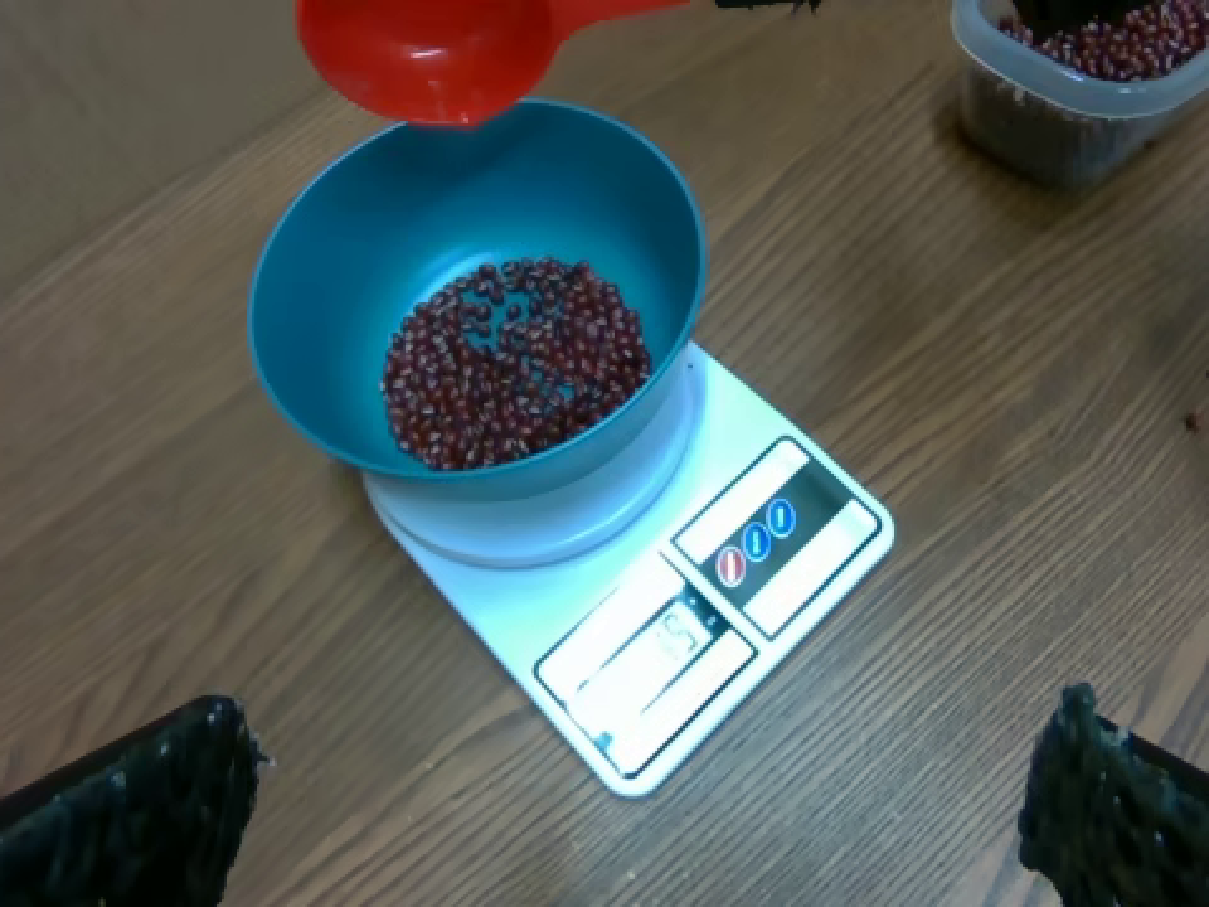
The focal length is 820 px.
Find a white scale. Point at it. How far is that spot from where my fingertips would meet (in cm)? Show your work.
Where the fingertips would meet: pixel (645, 744), depth ~ 9.5 cm
White scale: pixel (641, 583), depth ~ 32.1 cm
Forward = object depth - fingertip depth = 32.1 - 9.5 = 22.6 cm
Right of the fingertips ~ -0.4 cm
Down from the fingertips ~ 1.7 cm
Straight-line distance = sqrt(forward**2 + right**2 + down**2) = sqrt(22.6**2 + (-0.4)**2 + 1.7**2) = 22.7 cm
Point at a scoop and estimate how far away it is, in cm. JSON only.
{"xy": [434, 61], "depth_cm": 21.7}
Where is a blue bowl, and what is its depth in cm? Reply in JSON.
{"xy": [540, 185], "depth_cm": 35.6}
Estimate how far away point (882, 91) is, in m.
0.458
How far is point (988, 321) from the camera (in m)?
0.384
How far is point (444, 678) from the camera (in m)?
0.333
